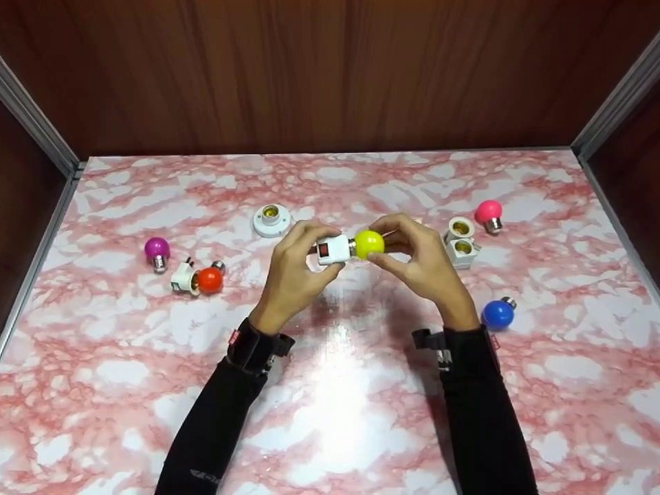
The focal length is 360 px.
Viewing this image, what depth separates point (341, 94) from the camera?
0.74 meters

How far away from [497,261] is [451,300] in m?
0.28

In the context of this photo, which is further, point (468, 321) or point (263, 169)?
point (263, 169)

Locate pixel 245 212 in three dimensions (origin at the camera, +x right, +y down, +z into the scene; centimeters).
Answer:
(-17.4, -7.2, 73.1)

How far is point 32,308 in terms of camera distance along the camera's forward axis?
1.980 feet

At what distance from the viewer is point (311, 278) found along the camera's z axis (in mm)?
475

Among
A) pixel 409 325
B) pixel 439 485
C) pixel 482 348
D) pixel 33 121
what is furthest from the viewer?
pixel 33 121

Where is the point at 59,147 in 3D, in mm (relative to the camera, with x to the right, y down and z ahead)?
(-600, -222, 761)

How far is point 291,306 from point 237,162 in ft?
1.52

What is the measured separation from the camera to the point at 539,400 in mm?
569

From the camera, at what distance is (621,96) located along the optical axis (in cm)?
76.7

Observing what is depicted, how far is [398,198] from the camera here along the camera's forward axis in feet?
2.51

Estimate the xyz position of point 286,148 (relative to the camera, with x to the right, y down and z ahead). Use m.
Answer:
(-0.101, -0.229, 0.833)

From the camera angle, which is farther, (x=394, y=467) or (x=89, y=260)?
(x=89, y=260)

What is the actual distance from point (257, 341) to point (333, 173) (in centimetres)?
46.4

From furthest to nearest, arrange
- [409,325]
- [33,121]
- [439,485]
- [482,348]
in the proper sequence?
[33,121]
[409,325]
[439,485]
[482,348]

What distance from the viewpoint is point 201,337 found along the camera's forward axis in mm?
592

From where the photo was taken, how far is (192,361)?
1.879ft

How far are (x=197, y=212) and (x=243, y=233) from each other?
114 mm

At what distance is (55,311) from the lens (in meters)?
0.60

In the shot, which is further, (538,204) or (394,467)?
(538,204)

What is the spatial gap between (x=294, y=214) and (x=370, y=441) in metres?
0.42

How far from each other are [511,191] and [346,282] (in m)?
0.41
